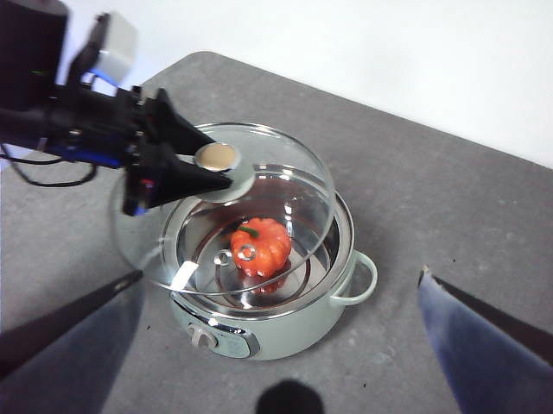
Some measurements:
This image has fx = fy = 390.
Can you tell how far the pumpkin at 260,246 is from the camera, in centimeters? 49.5 cm
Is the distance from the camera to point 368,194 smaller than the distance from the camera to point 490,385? no
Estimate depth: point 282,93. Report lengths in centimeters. 91.1 cm
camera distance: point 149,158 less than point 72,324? no
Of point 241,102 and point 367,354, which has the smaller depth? point 367,354
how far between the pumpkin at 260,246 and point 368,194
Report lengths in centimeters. 27.8 cm
